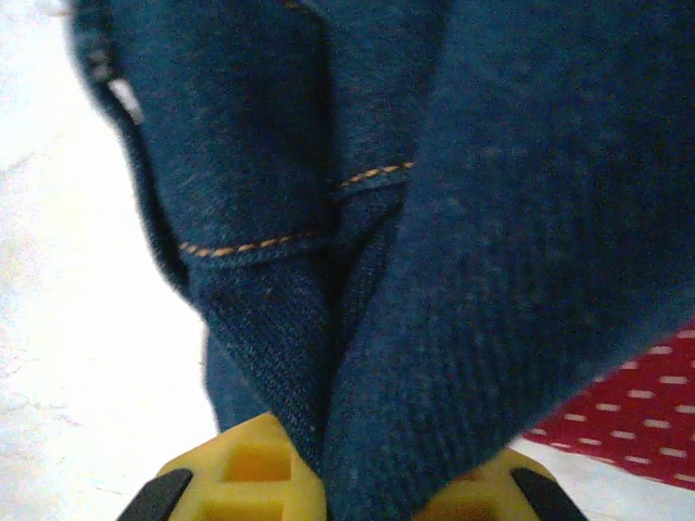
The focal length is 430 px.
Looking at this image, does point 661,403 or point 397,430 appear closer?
point 397,430

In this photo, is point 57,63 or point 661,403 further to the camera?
point 57,63

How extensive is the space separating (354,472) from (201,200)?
5.3 centimetres

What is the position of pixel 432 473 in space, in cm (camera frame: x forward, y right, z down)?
(5.6, 1.2, 2.8)

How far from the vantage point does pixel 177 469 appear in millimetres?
63

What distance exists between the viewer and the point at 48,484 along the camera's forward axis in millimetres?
328

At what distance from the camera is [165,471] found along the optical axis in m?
0.06

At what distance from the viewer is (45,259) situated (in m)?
0.31

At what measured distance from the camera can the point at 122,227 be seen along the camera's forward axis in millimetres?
285

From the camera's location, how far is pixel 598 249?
52 millimetres

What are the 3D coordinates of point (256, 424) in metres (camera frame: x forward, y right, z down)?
(0.077, -0.016, 0.030)

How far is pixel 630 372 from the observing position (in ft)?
0.58

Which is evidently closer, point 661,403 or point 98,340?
point 661,403

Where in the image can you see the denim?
[434, 239]

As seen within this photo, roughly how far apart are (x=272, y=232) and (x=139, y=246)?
237mm

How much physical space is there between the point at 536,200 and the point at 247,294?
0.161ft

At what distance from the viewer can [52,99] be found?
293mm

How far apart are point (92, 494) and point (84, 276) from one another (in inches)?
6.48
